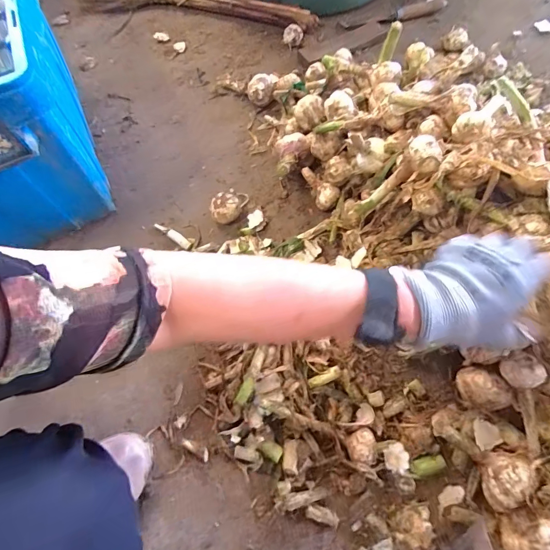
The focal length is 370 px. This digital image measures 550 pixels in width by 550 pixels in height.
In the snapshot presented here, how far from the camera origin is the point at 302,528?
0.460 m

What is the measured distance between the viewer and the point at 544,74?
0.717 meters

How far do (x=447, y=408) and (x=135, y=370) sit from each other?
431 mm

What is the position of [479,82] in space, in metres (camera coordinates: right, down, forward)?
(0.425, -0.401, 0.709)

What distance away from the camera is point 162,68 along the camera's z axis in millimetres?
834

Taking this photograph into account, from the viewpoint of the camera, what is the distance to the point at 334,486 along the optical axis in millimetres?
466

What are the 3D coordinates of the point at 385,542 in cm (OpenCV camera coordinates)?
(12.8, 30.5, 44.9)

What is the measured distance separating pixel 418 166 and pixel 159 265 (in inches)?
13.67

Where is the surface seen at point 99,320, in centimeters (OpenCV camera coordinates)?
(-9.5, 2.4, 20.4)

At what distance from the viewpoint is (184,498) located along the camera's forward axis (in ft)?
1.587

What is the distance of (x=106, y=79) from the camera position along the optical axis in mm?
843

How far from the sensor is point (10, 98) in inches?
15.20

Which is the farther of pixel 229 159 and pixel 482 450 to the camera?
pixel 229 159

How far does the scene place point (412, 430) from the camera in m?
0.465

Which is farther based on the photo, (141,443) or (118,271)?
(141,443)

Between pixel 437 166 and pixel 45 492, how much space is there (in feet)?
1.487

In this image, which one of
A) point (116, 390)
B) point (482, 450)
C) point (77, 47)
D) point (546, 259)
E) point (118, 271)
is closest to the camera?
point (118, 271)

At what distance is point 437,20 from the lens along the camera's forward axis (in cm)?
82.8

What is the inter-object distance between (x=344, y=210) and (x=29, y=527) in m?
0.515

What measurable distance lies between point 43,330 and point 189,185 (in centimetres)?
54.5

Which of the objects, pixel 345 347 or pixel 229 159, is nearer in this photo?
pixel 345 347

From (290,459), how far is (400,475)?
13.3 cm

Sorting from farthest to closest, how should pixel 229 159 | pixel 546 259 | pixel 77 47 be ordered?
pixel 77 47 → pixel 229 159 → pixel 546 259
